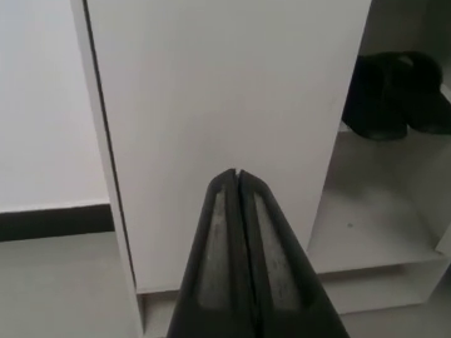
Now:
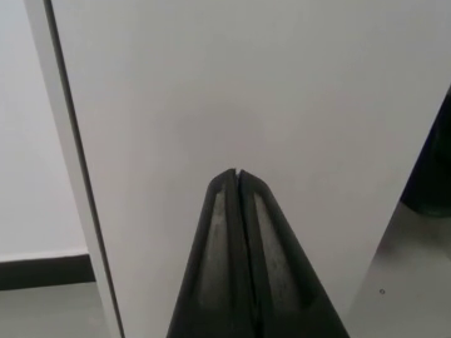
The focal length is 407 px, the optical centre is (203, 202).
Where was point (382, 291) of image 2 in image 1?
[349, 224]
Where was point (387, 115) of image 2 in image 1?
[321, 43]
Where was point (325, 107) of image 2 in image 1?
[272, 34]
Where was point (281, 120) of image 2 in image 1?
[239, 45]
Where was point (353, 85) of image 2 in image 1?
[292, 17]
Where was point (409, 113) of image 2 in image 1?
[338, 41]
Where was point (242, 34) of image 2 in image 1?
out of view
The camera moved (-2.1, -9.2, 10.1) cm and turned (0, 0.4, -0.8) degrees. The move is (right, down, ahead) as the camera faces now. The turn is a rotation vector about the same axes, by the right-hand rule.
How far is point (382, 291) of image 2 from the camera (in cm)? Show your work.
Match in image 1: (349, 224)
Lens distortion: small
Without the rotation = (349, 224) rotated by (0, -0.4, 0.8) degrees = (345, 226)
Disparity in y = 226 − 291 = -65 px
Pixels from centre = 226 − 202 = 24 px
Depth = (focal length × move down − pixels from centre × move ahead) / disparity = (407 × (-9.2) − 24 × 10.1) / (-65) = (-3744.4 − 242.4) / (-65) = -3986.8 / (-65) = 61.3 cm
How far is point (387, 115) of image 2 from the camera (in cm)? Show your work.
Match in image 1: (321, 43)
Lens distortion: small
Without the rotation = (321, 43) rotated by (0, -0.4, 0.8) degrees = (320, 45)
Disparity in y = 45 − 115 = -70 px
Pixels from centre = 45 − 202 = -157 px
Depth = (focal length × move down − pixels from centre × move ahead) / disparity = (407 × (-9.2) − (-157) × 10.1) / (-70) = (-3744.4 − (-1585.7)) / (-70) = -2158.7 / (-70) = 30.8 cm
